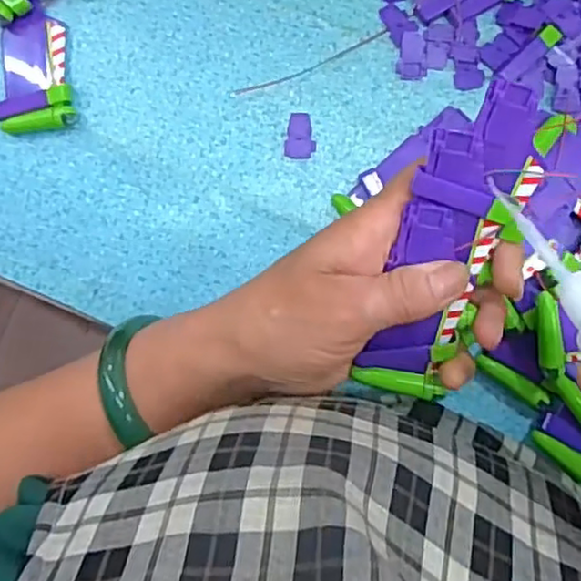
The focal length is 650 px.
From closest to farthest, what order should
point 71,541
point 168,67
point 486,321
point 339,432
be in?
1. point 71,541
2. point 339,432
3. point 486,321
4. point 168,67

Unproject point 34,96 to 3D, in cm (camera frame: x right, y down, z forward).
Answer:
(-14.9, -11.5, 37.0)

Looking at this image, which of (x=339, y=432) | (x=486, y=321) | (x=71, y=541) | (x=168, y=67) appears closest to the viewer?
(x=71, y=541)

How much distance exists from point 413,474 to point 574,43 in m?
0.253

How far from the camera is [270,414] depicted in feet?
0.855

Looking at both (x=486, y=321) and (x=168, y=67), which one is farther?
(x=168, y=67)

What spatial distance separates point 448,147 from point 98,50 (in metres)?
0.231

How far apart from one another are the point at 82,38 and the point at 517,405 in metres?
0.327

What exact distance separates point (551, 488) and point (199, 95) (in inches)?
10.51

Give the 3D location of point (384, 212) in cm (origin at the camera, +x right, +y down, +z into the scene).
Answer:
(4.0, -3.4, 26.9)

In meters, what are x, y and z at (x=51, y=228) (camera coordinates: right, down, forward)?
(-0.138, -0.039, 0.383)

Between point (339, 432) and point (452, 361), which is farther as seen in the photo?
point (452, 361)

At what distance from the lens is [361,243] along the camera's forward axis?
26.7 centimetres

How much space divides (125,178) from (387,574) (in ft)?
0.859

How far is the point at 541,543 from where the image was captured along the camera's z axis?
247 mm

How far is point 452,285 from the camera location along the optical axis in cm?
26.8

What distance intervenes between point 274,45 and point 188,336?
0.589 feet

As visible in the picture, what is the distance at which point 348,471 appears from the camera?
23.0 centimetres

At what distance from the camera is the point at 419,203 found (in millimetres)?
262

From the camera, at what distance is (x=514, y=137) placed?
0.252m

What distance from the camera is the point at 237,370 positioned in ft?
0.918

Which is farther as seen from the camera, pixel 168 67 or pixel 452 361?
pixel 168 67

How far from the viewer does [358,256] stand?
267 millimetres
